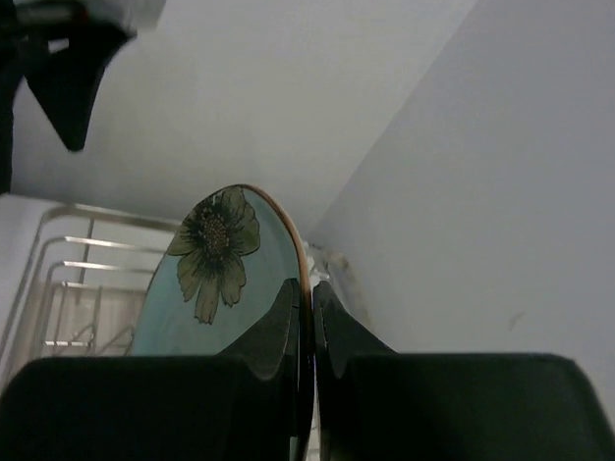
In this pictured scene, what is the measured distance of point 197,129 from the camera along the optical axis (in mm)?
578

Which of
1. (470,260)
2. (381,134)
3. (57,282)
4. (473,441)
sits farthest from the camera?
(381,134)

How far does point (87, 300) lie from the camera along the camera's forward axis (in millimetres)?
393

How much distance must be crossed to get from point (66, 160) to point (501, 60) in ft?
2.022

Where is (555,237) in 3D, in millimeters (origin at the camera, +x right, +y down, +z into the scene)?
(273, 8, 416)

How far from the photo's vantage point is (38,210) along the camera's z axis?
0.469 m

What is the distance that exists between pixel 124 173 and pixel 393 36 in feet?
1.475

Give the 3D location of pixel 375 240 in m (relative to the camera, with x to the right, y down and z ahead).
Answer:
(0.115, 0.017, 0.650)

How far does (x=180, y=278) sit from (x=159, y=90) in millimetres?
377

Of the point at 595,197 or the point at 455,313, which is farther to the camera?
the point at 455,313

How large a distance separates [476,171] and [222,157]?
382 millimetres

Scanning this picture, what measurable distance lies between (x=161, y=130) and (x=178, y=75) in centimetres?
8.8

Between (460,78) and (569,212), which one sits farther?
(460,78)

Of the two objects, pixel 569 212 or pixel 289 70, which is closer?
pixel 569 212

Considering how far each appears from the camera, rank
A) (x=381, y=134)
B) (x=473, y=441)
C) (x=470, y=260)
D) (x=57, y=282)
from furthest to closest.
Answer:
(x=381, y=134) → (x=470, y=260) → (x=57, y=282) → (x=473, y=441)

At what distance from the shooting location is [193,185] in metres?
0.646

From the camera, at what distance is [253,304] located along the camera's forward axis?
0.182 meters

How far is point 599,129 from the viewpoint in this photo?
39.9cm

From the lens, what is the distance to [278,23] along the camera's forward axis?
0.503 m

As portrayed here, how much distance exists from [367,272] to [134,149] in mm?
412

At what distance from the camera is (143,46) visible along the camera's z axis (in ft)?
1.568

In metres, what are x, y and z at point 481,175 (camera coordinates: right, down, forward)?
(0.231, -0.073, 0.505)

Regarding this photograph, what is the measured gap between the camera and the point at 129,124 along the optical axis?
54.1 cm
